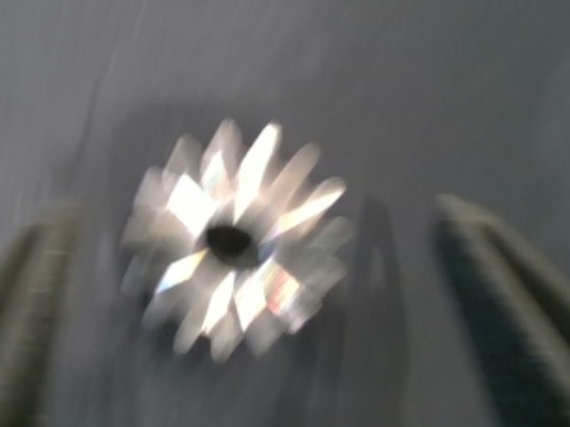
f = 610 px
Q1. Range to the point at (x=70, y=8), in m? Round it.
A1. 0.15 meters.

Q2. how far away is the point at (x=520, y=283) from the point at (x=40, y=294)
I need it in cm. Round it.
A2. 8 centimeters.

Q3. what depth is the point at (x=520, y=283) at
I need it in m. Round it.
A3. 0.10 meters.

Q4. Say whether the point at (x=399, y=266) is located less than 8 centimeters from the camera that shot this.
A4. No.

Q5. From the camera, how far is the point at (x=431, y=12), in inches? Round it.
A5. 7 inches.

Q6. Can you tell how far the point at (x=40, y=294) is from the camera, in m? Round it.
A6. 0.09 meters.

